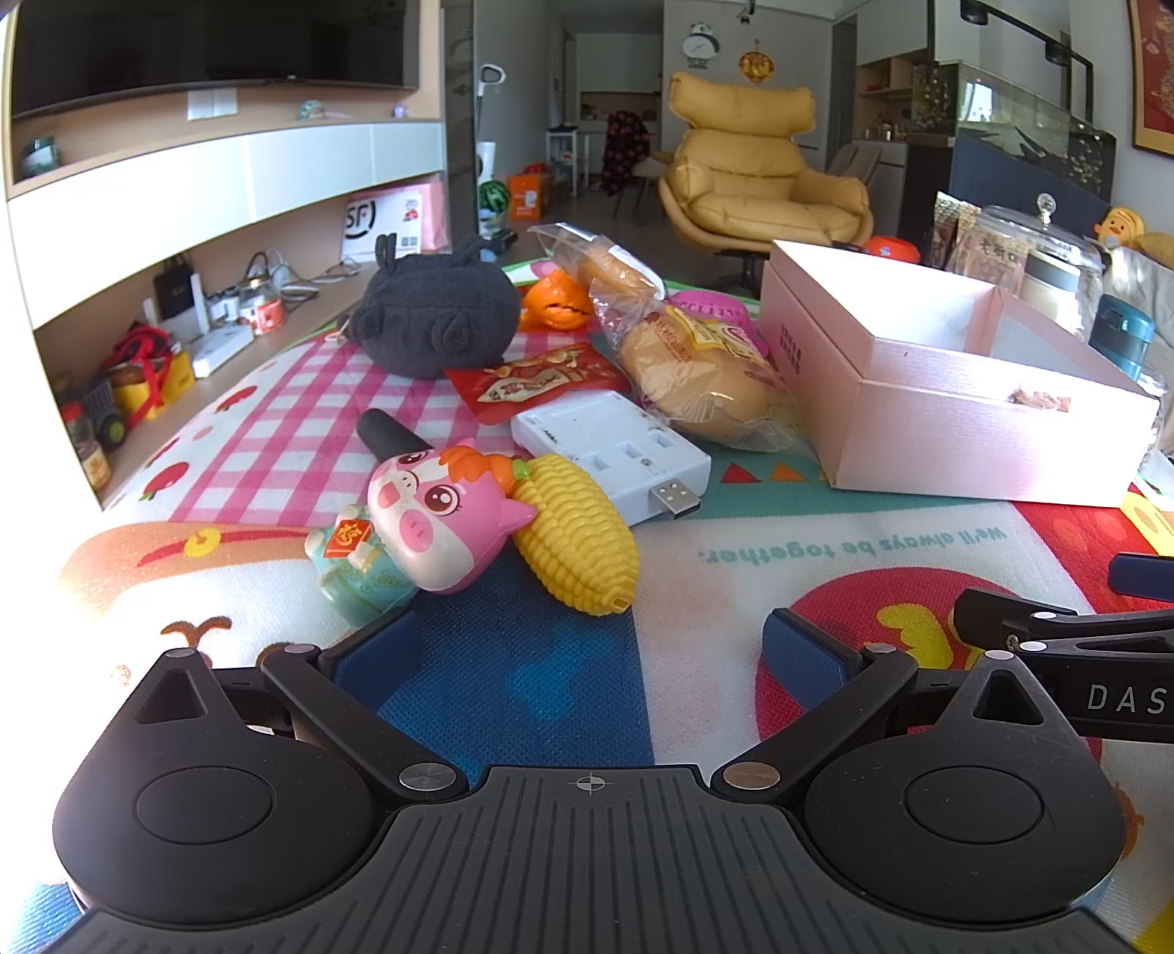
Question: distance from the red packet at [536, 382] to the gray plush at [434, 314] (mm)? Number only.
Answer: 64

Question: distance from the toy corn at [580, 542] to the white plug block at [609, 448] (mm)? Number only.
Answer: 60

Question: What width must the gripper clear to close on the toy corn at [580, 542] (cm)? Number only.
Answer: 3.0

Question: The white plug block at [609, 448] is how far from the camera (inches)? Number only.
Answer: 8.1

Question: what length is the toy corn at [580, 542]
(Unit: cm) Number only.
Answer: 5.1

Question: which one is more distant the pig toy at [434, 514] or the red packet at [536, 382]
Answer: red packet

